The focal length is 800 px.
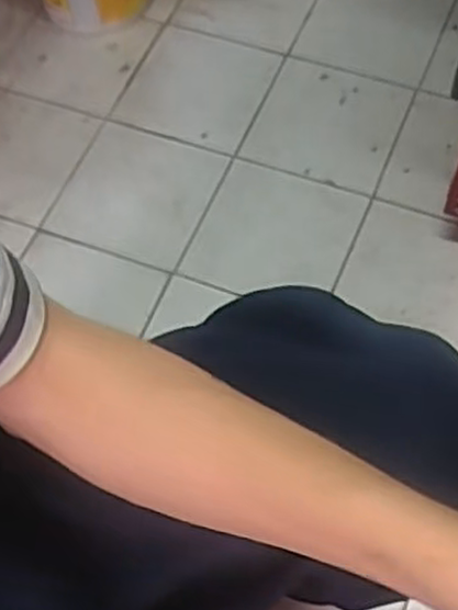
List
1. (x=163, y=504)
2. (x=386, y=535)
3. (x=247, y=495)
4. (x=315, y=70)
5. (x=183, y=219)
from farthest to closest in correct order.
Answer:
(x=315, y=70) → (x=183, y=219) → (x=163, y=504) → (x=247, y=495) → (x=386, y=535)

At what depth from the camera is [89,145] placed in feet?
3.90

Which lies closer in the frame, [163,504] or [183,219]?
[163,504]

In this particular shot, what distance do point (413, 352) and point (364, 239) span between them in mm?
721

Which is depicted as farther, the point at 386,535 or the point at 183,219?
the point at 183,219

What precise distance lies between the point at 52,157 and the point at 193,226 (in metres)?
0.26

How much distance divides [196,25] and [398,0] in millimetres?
322

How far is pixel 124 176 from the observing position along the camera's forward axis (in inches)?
45.37

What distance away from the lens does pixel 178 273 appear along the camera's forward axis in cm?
107.8

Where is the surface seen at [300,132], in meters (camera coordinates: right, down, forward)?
(0.103, -0.246, 1.158)

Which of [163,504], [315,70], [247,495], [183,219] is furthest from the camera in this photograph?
[315,70]

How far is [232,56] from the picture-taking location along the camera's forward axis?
1.26m

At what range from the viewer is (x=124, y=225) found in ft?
3.65

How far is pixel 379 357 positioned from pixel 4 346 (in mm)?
164

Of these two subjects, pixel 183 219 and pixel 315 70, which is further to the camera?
pixel 315 70

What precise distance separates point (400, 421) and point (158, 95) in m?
0.94

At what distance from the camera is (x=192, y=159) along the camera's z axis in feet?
3.78

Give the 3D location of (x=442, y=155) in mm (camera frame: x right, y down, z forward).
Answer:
(297, -207, 1118)

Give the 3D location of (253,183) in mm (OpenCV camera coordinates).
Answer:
(34, -167, 1121)

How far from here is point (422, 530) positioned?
9.51 inches

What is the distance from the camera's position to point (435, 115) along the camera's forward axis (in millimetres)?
1143

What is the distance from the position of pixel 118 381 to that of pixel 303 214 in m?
0.80

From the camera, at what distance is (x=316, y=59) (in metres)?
1.23
